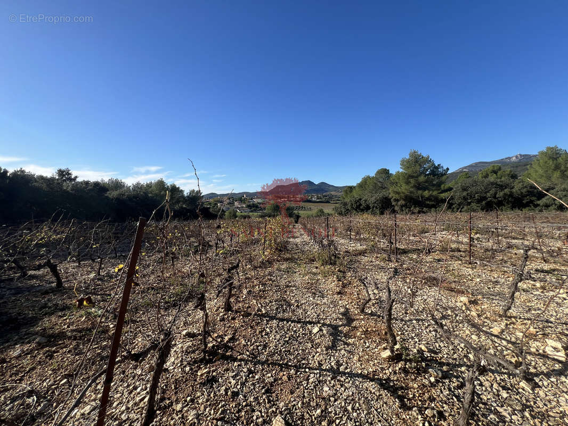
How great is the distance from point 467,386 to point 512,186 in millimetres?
22787

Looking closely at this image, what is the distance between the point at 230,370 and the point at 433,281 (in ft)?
15.4

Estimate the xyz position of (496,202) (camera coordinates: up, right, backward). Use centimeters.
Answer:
(88, 1723, -1672)

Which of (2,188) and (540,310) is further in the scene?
(2,188)

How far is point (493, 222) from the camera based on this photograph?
798 centimetres

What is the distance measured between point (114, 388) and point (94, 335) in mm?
2146

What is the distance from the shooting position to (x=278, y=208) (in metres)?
19.0

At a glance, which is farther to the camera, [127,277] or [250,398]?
[250,398]

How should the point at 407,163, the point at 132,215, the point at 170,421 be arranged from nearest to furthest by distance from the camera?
the point at 170,421 → the point at 132,215 → the point at 407,163

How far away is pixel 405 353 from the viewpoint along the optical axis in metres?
2.60

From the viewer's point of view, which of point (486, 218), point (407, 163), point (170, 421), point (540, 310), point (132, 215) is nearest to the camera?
point (170, 421)

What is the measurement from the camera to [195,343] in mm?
2854

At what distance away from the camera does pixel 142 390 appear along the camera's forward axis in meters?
2.20

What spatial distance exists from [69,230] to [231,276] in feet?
20.4

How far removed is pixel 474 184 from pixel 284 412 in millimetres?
23658

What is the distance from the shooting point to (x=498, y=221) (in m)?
7.64

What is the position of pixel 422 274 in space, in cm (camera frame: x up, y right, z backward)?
(-151, 339, -507)

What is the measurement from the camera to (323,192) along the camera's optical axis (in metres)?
66.1

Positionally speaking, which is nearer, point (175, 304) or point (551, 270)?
point (175, 304)

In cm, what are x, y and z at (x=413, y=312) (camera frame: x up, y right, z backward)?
(-171, 221, -353)

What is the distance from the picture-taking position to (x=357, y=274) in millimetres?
5449

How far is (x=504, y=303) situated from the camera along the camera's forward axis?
3.59m

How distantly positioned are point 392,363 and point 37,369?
4.31 metres
